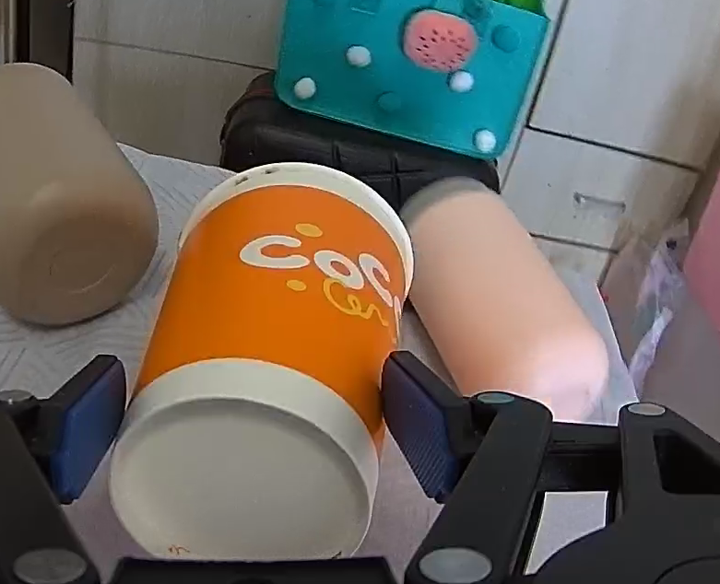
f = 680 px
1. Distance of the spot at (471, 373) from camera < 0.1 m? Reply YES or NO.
NO
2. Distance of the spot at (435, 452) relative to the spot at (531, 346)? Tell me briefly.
Around 0.15 m, point to point.
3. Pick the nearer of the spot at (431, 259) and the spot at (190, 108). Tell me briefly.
It looks like the spot at (431, 259) is nearer.
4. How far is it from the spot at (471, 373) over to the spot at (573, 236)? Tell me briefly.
About 0.93 m apart.
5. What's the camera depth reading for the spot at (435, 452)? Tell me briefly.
Roughly 0.11 m.
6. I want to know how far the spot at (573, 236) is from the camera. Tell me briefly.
It's about 1.13 m away.
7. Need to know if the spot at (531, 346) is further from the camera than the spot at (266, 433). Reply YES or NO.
YES
